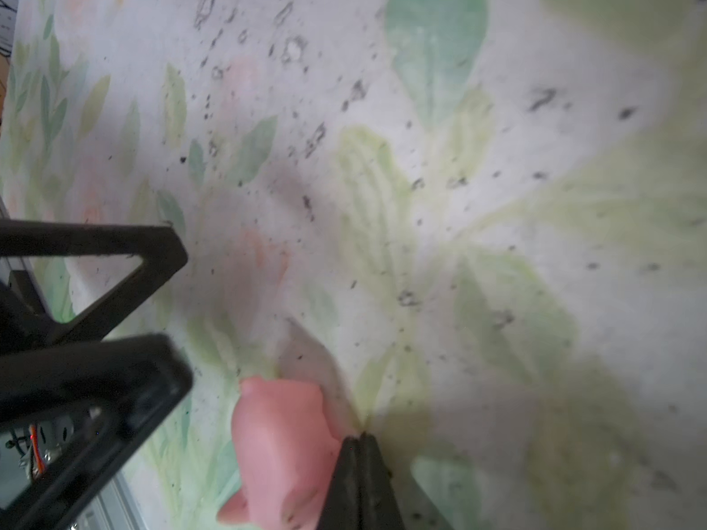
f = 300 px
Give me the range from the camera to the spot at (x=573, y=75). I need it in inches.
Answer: 2.8 in
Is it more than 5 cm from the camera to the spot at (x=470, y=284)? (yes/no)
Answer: yes
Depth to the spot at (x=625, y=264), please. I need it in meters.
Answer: 0.064 m
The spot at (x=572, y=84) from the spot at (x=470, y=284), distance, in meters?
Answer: 0.049 m
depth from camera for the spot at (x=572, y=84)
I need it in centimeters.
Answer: 7.2 cm
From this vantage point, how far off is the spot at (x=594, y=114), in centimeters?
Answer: 6.9 cm
